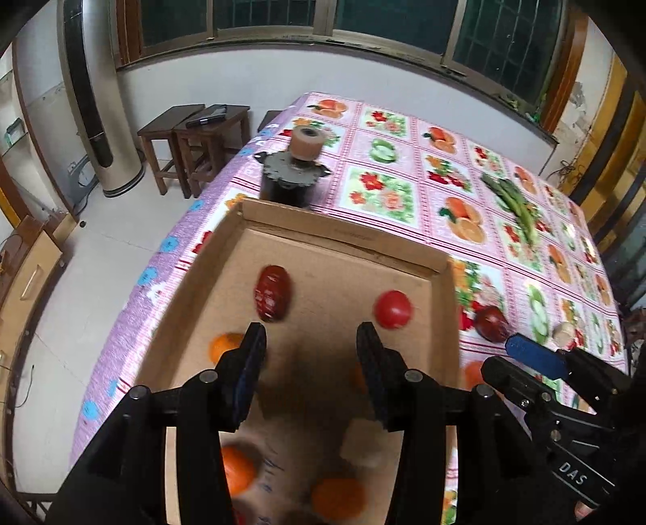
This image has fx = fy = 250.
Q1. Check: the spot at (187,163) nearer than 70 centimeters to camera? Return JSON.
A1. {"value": false}

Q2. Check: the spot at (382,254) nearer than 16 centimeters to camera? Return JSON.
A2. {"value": false}

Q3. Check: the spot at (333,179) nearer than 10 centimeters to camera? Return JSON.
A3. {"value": false}

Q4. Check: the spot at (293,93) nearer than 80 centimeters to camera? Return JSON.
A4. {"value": false}

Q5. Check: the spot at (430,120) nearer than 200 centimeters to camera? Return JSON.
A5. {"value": true}

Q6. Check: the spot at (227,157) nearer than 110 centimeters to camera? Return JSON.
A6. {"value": false}

